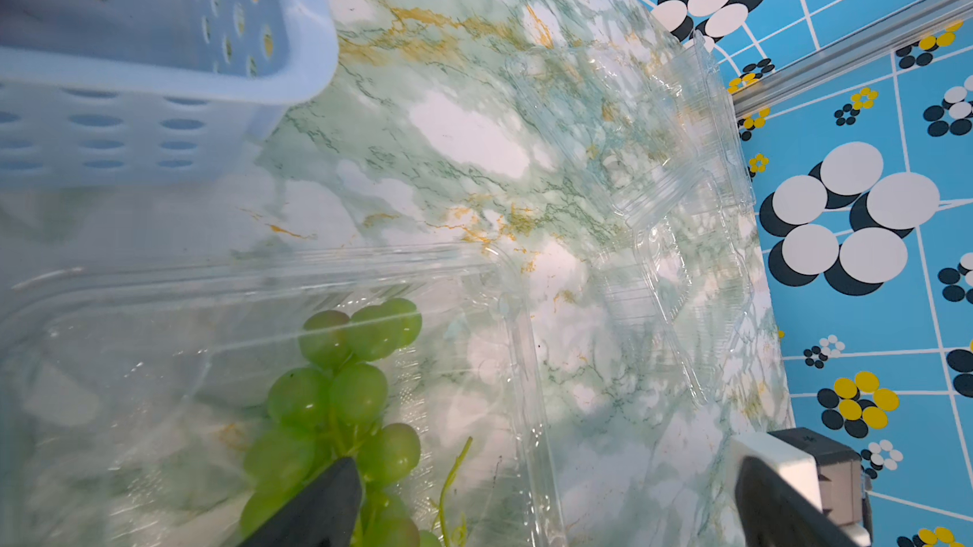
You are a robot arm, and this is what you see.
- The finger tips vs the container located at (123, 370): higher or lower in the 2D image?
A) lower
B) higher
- A) lower
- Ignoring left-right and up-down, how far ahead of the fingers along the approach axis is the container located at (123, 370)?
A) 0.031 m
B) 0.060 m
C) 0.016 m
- A) 0.031 m
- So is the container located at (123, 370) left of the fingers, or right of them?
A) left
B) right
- A) left
